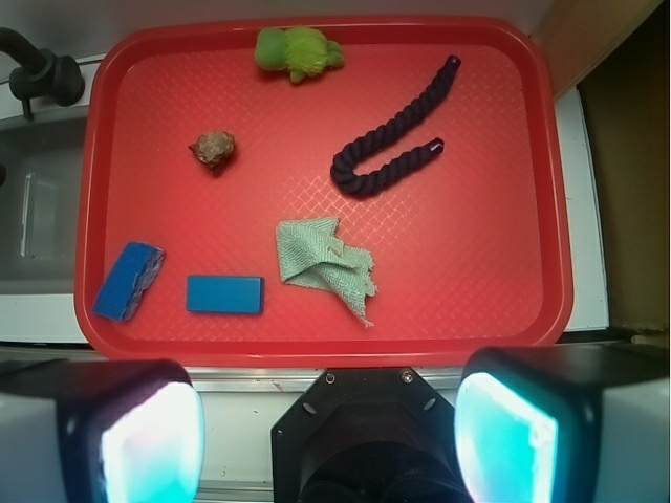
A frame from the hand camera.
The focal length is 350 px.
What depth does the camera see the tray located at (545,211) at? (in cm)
30.8 cm.
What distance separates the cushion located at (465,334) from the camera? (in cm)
I don't see a cushion.
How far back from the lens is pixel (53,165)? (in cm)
34.9 cm.
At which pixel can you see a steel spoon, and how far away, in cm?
This image doesn't seem to have a steel spoon in it.
